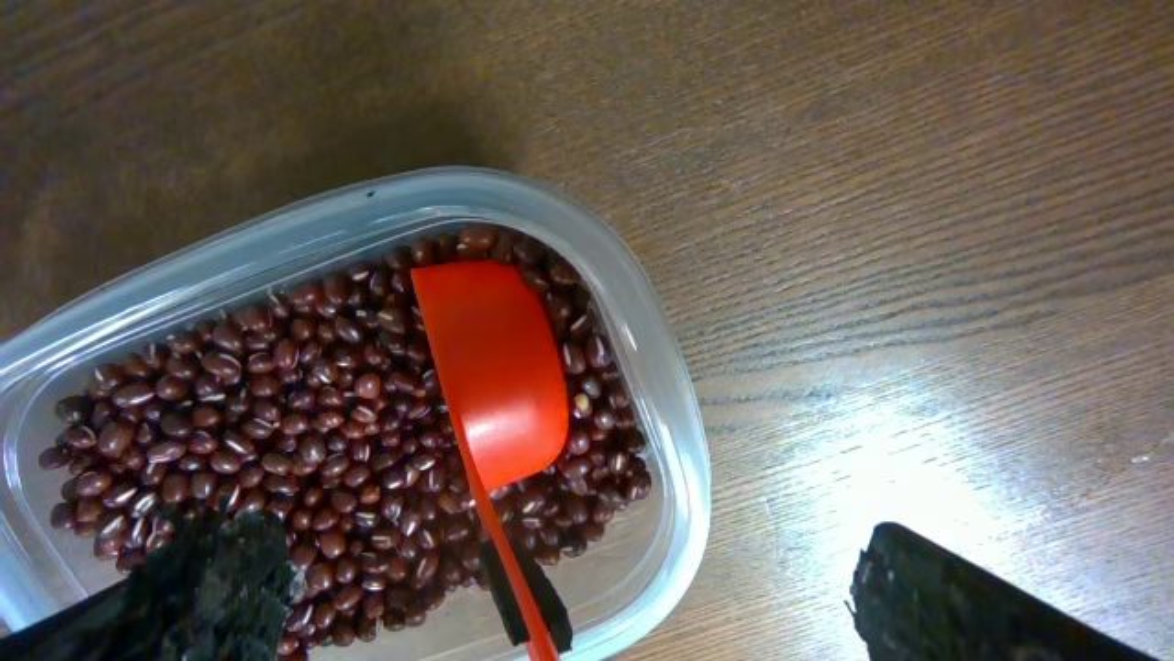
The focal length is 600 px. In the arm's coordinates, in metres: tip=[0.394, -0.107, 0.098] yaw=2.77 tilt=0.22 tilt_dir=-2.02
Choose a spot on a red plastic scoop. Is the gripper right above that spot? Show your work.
Red plastic scoop: pixel (496, 355)
Going straight down, the gripper lands at: (578, 421)
Error right in the picture ≈ -0.020 m
Error up in the picture ≈ 0.019 m
Picture right, in the arm's axes = (cos(yaw), sin(yaw)) = (cos(2.77), sin(2.77)) = (-0.932, 0.363)
Picture up, in the arm's axes = (-sin(yaw), cos(yaw)) = (-0.363, -0.932)
Move = error right × picture right + error up × picture up = -0.020 × (-0.932, 0.363) + 0.019 × (-0.363, -0.932) = (0.012, -0.025) m
New position = tip + move = (0.394, -0.107) + (0.012, -0.025) = (0.406, -0.132) m
Length of the move = √(0.012² + (-0.025)²) = 0.028 m
Lined up (within 0.02 m)? 0.028 ≥ 0.02, so no
